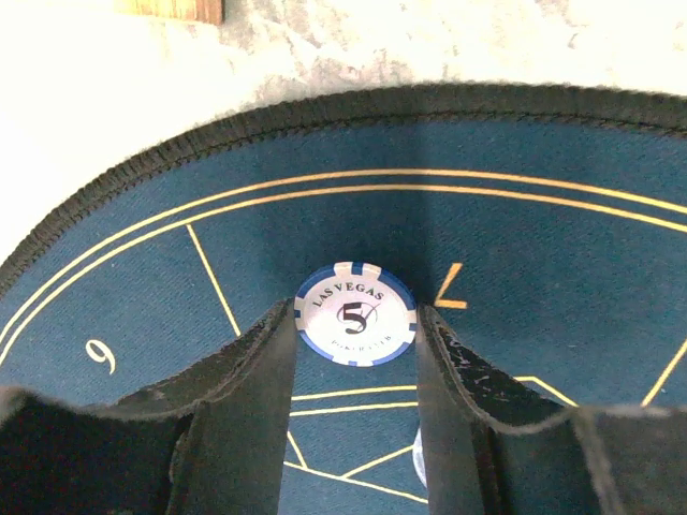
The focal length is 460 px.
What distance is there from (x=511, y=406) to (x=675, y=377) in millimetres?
96

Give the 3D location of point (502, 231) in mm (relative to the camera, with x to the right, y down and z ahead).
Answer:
(46, -8, 131)

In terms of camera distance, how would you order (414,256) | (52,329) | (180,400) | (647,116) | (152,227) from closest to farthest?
(180,400), (647,116), (414,256), (152,227), (52,329)

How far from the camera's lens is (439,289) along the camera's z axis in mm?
144

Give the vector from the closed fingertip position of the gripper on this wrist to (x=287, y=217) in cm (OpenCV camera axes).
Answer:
(-2.3, -3.1, 0.2)

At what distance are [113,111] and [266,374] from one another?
0.393 ft

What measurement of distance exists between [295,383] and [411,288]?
4.9 centimetres

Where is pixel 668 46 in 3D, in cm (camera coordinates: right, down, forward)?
(8.0, -5.2, 10.7)

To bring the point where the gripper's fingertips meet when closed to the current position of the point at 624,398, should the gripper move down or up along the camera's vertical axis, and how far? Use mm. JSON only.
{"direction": "down", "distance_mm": 26}

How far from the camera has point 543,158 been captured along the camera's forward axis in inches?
4.76

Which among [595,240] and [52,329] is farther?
[52,329]

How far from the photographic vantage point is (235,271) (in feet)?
0.541

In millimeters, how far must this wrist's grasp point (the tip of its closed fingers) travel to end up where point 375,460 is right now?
68

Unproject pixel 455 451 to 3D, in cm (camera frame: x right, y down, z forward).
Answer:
(1.5, 2.6, 6.1)

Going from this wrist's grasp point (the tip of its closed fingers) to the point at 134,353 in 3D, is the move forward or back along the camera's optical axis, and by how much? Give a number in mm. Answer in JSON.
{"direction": "forward", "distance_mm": 46}

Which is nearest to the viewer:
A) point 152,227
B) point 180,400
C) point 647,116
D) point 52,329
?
point 180,400

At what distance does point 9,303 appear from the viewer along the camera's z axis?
8.16 inches

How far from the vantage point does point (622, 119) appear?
112 millimetres

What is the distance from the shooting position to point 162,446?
0.049 metres

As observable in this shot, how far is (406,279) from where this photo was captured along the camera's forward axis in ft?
0.480

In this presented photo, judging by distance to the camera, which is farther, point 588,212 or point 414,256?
point 414,256

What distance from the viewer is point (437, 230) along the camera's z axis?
5.41 inches

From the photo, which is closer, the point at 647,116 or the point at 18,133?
the point at 647,116

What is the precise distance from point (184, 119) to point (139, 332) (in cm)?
8.7

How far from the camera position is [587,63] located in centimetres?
11.4

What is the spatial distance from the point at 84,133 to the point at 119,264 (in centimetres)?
4.8

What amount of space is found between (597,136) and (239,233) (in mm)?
112
